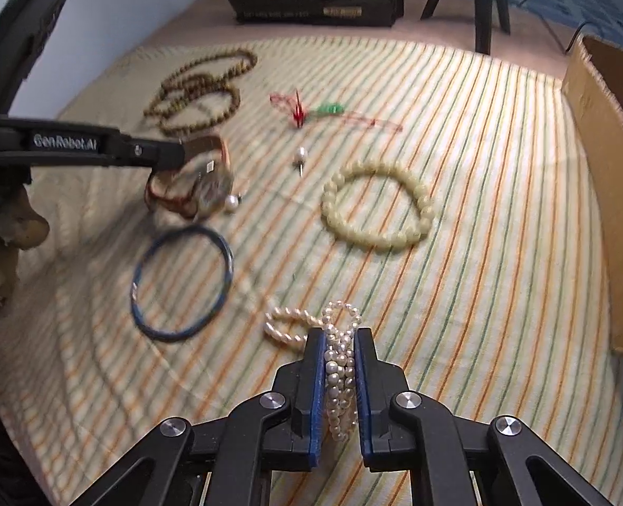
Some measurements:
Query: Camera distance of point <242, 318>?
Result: It's about 0.157 m away.
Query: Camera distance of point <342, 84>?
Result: It's about 0.242 m away.
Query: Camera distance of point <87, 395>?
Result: It's about 0.149 m away.
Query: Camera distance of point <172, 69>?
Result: It's about 0.327 m away.
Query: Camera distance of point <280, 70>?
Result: It's about 0.273 m away.
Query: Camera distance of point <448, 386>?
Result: It's about 0.123 m away.
